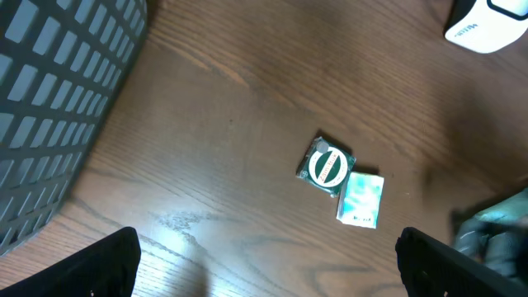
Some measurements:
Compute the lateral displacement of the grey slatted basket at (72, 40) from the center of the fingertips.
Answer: Around 6.1 inches left.
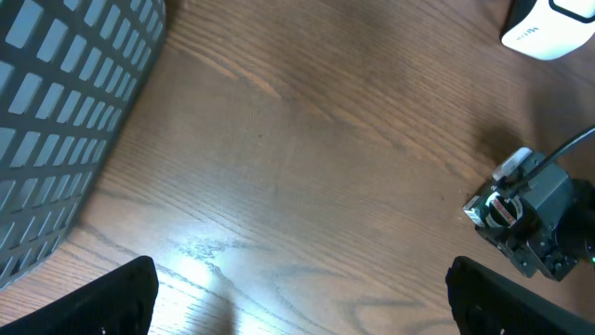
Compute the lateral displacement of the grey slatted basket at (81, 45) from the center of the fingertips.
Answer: Around 6.1 inches left.
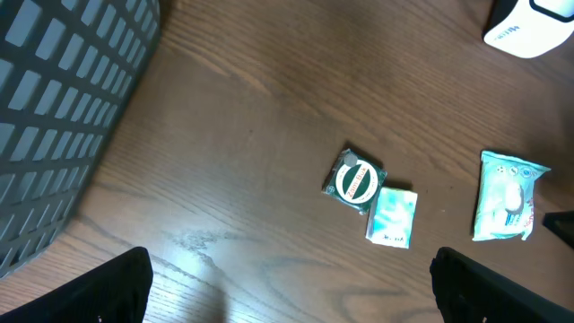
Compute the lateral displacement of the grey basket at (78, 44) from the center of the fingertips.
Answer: Around 6.1 inches left.
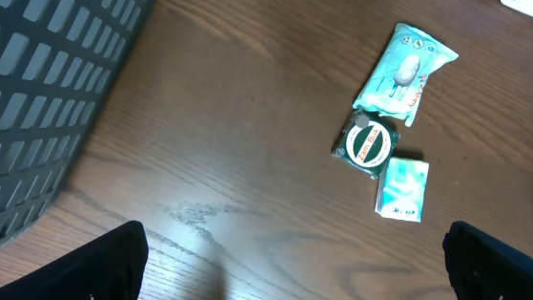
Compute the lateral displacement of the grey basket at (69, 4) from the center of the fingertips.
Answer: Around 6.1 inches left.
